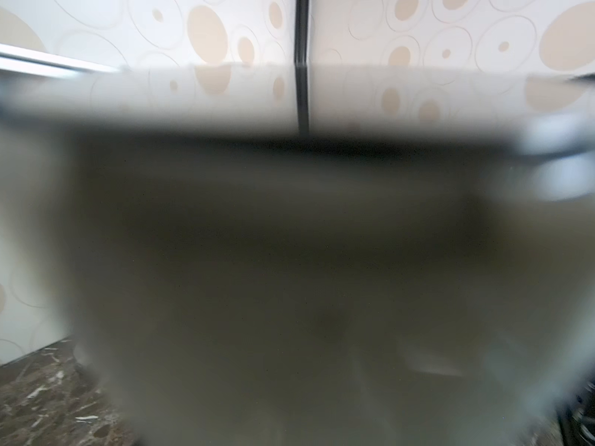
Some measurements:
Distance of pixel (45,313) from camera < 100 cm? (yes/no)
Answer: yes
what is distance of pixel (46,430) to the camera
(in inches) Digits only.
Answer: 12.8
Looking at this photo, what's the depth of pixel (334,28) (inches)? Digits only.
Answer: 28.7
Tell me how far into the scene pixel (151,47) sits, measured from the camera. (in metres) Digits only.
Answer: 0.505
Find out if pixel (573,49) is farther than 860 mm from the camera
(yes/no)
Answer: no
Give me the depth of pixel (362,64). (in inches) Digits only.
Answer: 27.7
